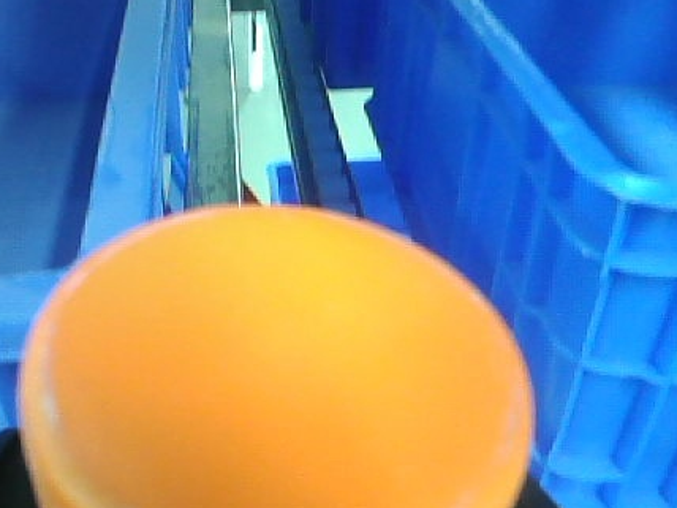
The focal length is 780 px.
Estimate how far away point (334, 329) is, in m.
0.079
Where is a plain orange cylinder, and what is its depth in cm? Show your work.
Position in the image: (279, 385)
Opposite edges: (21, 435), (532, 435)
Apparent span = 532 - 21 = 511 px
Real span ~ 4.7 cm
Distance = focal length * real span / apparent span = 780 * 4.7 / 511 = 7.2 cm
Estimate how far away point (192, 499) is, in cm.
6.6
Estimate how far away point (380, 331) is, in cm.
7.9
